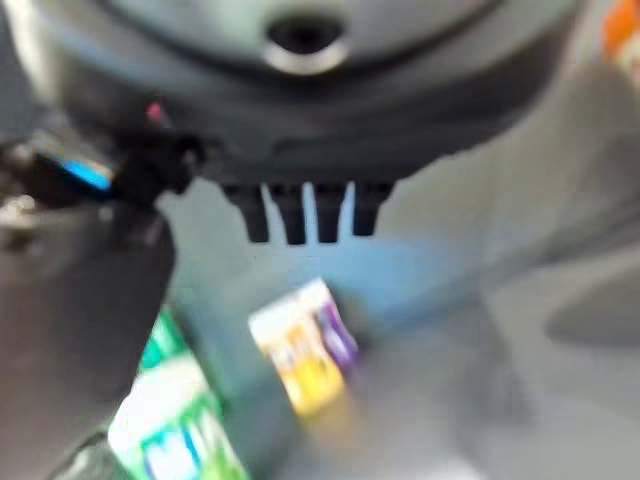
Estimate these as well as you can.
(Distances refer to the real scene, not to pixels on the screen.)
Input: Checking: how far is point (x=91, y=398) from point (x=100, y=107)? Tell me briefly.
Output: The distance from point (x=91, y=398) to point (x=100, y=107) is 0.068 meters.
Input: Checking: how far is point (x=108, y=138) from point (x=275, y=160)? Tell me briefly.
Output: The distance from point (x=108, y=138) to point (x=275, y=160) is 0.032 meters.
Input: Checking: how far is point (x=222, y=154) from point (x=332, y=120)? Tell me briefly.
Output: The distance from point (x=222, y=154) to point (x=332, y=120) is 0.027 meters.
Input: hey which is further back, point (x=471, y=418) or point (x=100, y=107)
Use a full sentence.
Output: Between point (x=471, y=418) and point (x=100, y=107), the one lying at greater depth is point (x=471, y=418).
